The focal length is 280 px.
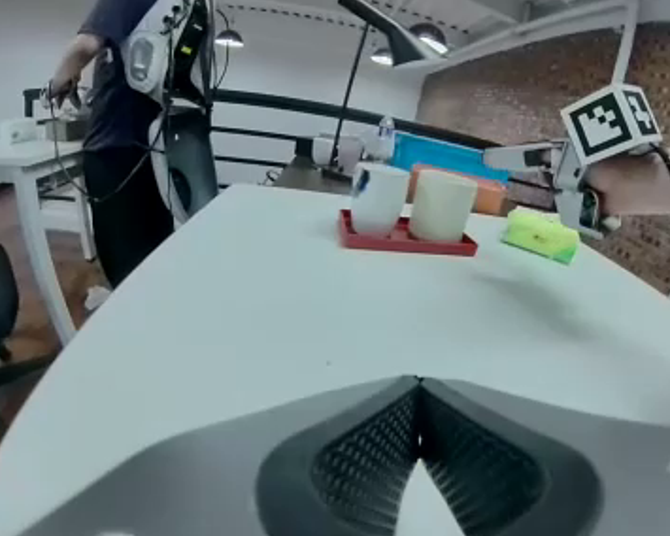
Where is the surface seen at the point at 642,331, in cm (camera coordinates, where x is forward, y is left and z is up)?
(22.8, -37.9, -9.6)

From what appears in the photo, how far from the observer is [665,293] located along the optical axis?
106.8 centimetres

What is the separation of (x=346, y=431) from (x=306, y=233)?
33.7 centimetres

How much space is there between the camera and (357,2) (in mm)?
537

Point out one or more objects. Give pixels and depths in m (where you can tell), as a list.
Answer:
- green packet (542, 234): 0.409 m
- person (116, 78)

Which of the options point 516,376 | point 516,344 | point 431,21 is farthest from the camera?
point 431,21

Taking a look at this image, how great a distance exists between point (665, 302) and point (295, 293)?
59.0cm

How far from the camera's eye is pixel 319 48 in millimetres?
4407

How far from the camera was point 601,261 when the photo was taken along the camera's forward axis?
0.428 metres

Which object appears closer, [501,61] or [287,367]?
[287,367]

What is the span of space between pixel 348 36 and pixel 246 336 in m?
5.899

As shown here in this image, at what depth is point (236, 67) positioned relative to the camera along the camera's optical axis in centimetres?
448.5

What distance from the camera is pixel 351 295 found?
277 mm

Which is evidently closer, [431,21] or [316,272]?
[316,272]

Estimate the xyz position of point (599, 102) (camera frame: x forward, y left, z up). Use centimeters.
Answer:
(16.5, -23.9, 15.6)

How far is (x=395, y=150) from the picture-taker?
3.228 ft

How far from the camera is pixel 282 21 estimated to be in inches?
164.63

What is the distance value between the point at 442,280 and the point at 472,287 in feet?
0.124
